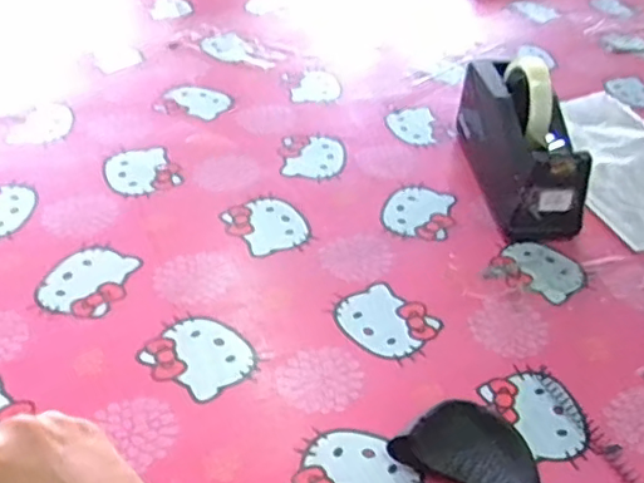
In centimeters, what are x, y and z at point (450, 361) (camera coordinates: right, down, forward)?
(10.4, 9.8, 56.0)

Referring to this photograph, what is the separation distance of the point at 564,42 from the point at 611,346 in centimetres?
57.3

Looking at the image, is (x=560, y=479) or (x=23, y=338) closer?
(x=560, y=479)

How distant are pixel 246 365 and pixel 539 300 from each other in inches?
10.39

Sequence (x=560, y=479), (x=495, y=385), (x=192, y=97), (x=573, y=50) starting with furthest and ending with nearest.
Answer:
(x=573, y=50), (x=192, y=97), (x=495, y=385), (x=560, y=479)

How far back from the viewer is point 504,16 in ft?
3.532

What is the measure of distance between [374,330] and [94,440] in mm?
309

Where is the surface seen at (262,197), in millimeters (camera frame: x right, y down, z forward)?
(-59, -44, 705)

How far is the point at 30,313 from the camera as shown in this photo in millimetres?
579

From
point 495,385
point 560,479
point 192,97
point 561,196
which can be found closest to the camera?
point 560,479

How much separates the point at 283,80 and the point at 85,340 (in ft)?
1.477

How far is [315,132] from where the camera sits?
79.5 cm

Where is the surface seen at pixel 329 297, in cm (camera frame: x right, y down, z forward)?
(0.7, 4.9, 60.5)

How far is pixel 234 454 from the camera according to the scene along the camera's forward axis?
49.0cm

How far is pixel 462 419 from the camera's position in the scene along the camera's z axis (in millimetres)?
496

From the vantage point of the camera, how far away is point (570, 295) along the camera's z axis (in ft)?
2.040

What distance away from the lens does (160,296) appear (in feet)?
1.965

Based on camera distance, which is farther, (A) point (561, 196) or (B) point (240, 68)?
(B) point (240, 68)

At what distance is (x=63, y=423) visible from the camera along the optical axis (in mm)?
303

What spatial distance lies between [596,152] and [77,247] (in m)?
0.593

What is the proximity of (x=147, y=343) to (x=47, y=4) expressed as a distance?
678 millimetres

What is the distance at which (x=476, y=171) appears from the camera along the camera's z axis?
739 millimetres
